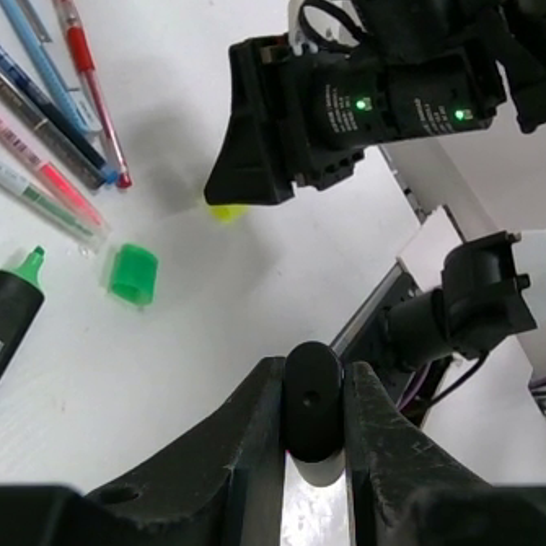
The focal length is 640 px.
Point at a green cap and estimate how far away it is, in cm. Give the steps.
Pixel: (134, 269)
Endpoints: (129, 300), (142, 247)
Apparent size = √((142 - 129)² + (300 - 247)²) = 55 px
Real size ≈ 3.3 cm
Distance = focal length × real size / apparent size = 640 × 3.3 / 55 = 38.4 cm
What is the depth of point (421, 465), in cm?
8.5
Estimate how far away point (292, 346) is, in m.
0.500
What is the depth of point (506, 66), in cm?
33.2
